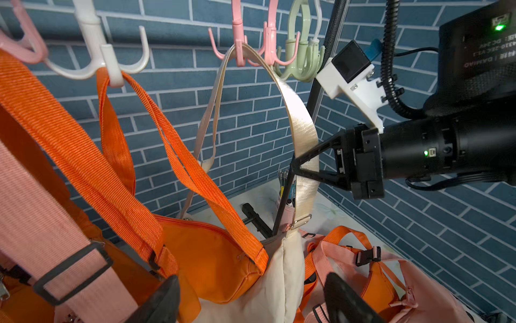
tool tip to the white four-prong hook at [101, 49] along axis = 11.7 centimeters
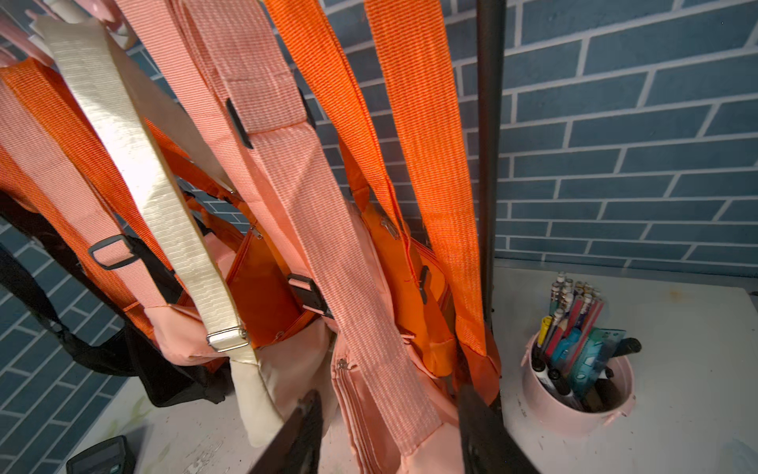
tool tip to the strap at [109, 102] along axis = 14.9 centimeters
